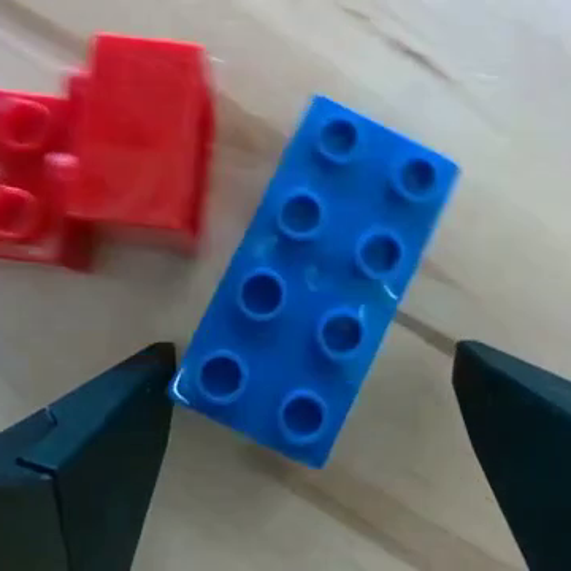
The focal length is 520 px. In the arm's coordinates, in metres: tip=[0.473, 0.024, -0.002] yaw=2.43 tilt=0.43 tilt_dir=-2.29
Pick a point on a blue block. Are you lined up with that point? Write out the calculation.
Blue block: pixel (325, 259)
Spot straight below the gripper: (328, 368)
Offset right in the picture ≈ -0.003 m
Offset up in the picture ≈ 0.021 m
Picture right, in the arm's axes = (cos(yaw), sin(yaw)) = (cos(2.43), sin(2.43)) = (-0.757, 0.653)
Picture up, in the arm's axes = (-sin(yaw), cos(yaw)) = (-0.653, -0.757)
Move = offset right × picture right + offset up × picture up = -0.003 × (-0.757, 0.653) + 0.021 × (-0.653, -0.757) = (-0.011, -0.018) m
New position = tip + move = (0.473, 0.024) + (-0.011, -0.018) = (0.462, 0.006) m
Length of the move = √((-0.011)² + (-0.018)²) = 0.021 m
Lined up (within 0.02 m)? 0.021 ≥ 0.02, so no
